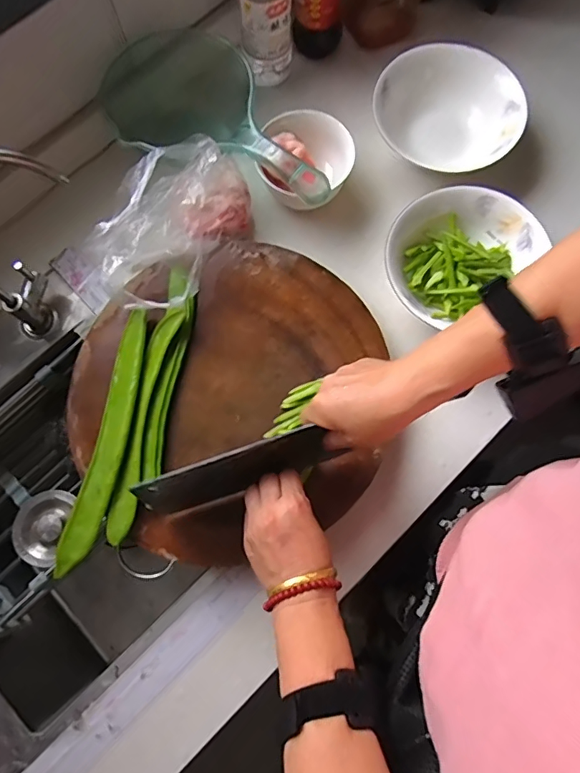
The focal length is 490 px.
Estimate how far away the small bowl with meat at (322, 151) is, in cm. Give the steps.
Endpoints: (305, 109), (305, 211)
Real size ≈ 11.9 cm
Size in the image = 211 - 109 = 102 px
Distance from the camera = focal length · real size / size in the image = 490 · 11.9 / 102 = 57.2 cm
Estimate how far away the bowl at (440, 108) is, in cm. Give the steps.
Endpoints: (372, 108), (528, 108)
Real size ≈ 18.7 cm
Size in the image = 528 - 372 = 156 px
Distance from the camera = focal length · real size / size in the image = 490 · 18.7 / 156 = 58.7 cm
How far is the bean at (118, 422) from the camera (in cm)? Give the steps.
Endpoints: (175, 268), (85, 557)
Real size ≈ 30.0 cm
Size in the image = √((175 - 85)² + (557 - 268)²) = 303 px
Distance from the camera = focal length · real size / size in the image = 490 · 30.0 / 303 = 48.5 cm
